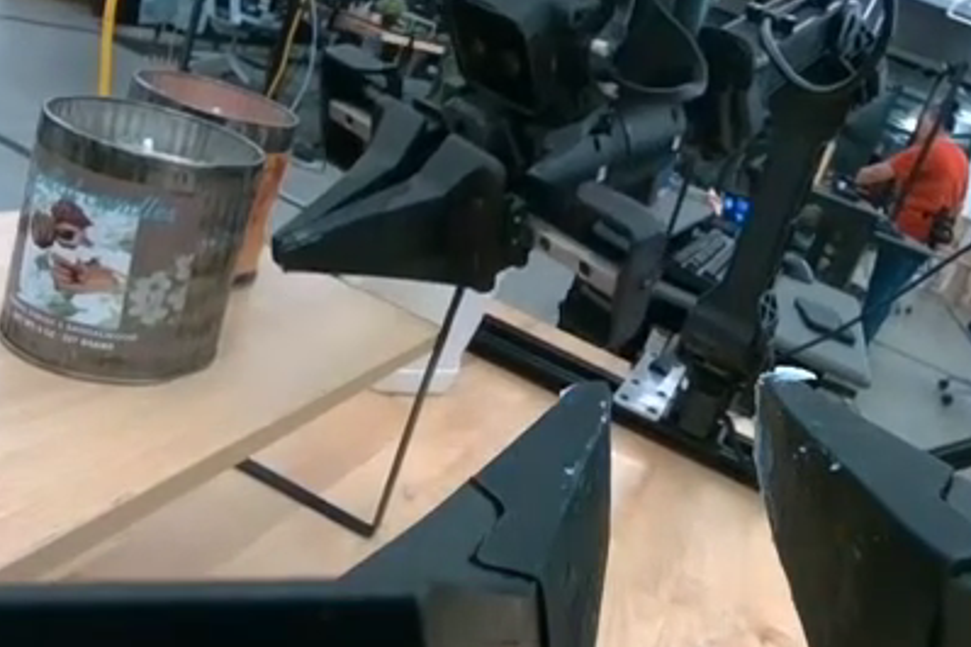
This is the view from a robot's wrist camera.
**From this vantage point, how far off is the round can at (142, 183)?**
11.1 in

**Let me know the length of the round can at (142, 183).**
4.2 in

